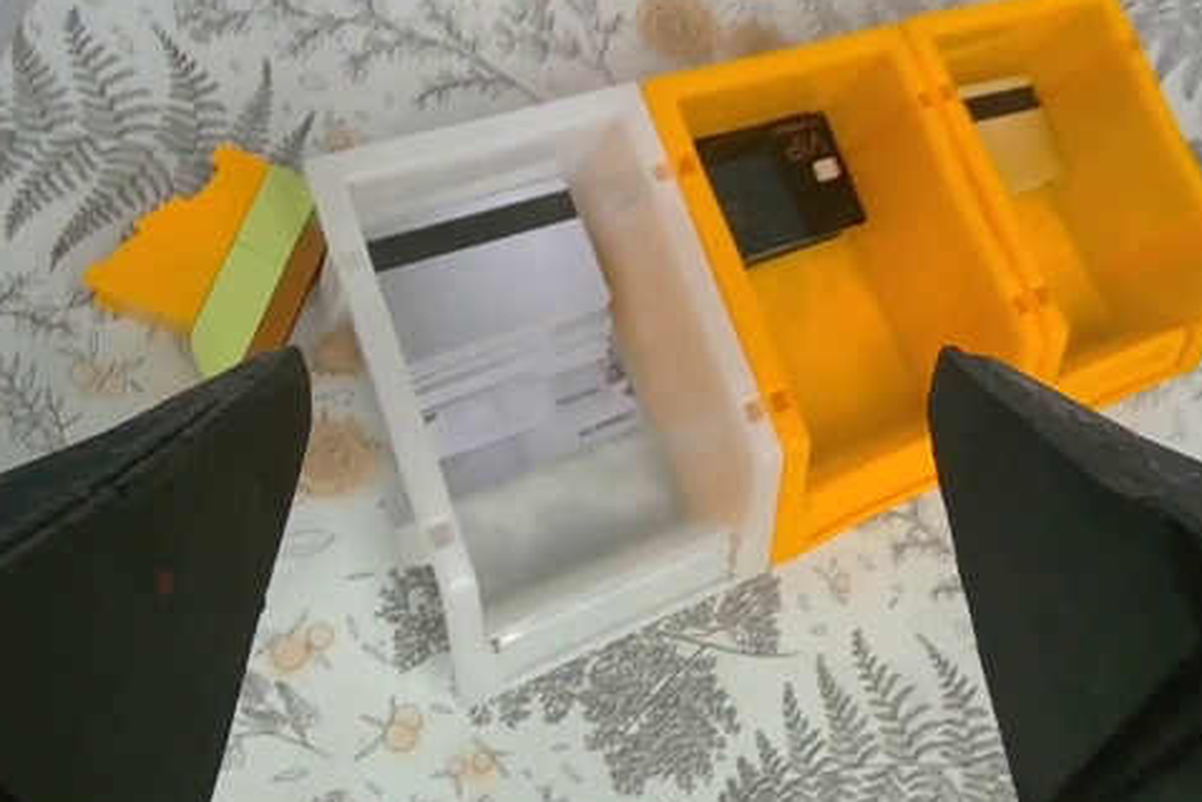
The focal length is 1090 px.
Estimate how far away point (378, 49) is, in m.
0.444
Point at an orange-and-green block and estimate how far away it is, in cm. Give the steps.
Pixel: (209, 275)
Endpoints: (165, 204), (288, 333)
Size in the image = √((288 - 165)² + (333 - 204)²) = 178 px
Actual size ≈ 6.0 cm
Depth = focal length × actual size / size in the image = 1090 × 6.0 / 178 = 36.7 cm
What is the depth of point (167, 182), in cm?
40.0
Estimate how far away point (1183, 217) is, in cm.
47.4
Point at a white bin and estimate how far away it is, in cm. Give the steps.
Pixel: (572, 551)
Endpoints: (463, 124), (638, 627)
Size in the image = √((638 - 463)² + (627 - 124)²) = 533 px
Actual size ≈ 18.3 cm
Depth = focal length × actual size / size in the image = 1090 × 18.3 / 533 = 37.4 cm
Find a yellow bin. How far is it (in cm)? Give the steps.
Pixel: (846, 313)
Endpoints: (808, 46), (929, 485)
Size in the image = √((929 - 808)² + (485 - 46)²) = 455 px
Actual size ≈ 17.9 cm
Depth = focal length × actual size / size in the image = 1090 × 17.9 / 455 = 42.9 cm
